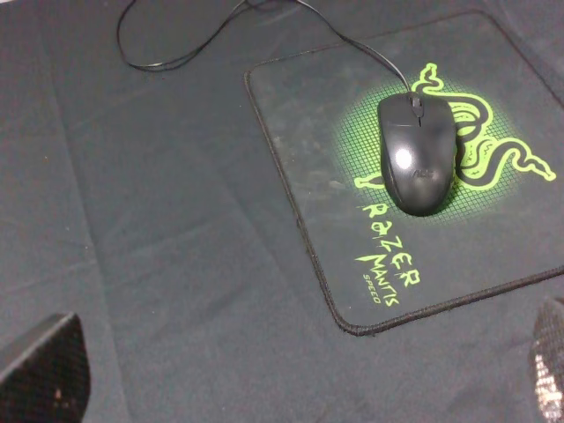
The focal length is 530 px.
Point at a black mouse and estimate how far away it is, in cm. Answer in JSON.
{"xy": [418, 128], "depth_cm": 40.3}
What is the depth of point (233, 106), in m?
0.474
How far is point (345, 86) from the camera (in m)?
0.477
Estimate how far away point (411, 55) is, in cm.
49.3
